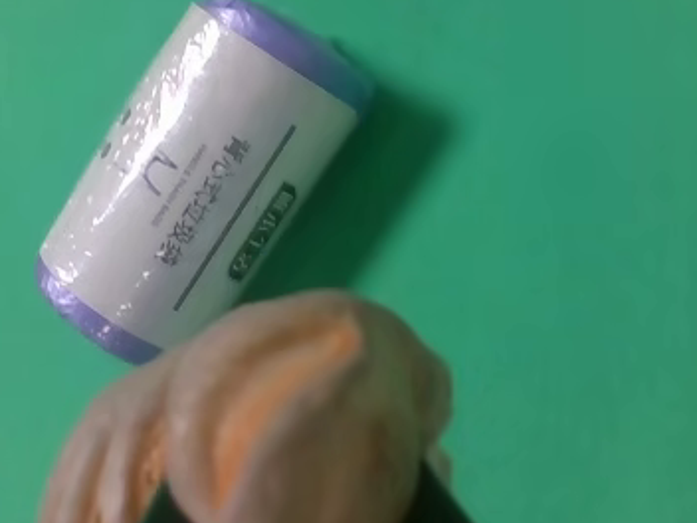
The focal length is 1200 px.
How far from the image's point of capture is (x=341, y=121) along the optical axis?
37.1cm

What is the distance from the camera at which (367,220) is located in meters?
0.389

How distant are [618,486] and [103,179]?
0.569 feet

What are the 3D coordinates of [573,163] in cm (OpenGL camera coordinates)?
(6.5, 2.9, -35.7)

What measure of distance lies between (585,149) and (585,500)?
0.099 metres

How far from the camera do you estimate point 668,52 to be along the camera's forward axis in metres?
0.351

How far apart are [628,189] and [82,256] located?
162 mm

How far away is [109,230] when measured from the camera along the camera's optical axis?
14.35 inches

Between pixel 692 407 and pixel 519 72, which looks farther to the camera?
pixel 519 72

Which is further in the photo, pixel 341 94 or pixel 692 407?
pixel 341 94

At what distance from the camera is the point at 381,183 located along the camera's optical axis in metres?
0.391

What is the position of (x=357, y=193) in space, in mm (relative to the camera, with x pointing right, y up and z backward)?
(3, 22, -394)

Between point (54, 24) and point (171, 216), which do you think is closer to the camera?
point (171, 216)

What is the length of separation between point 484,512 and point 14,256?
22.7 cm

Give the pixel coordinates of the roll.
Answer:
[262,460]

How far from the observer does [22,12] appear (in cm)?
51.7

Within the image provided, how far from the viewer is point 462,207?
0.372m

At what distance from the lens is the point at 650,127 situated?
34.8cm
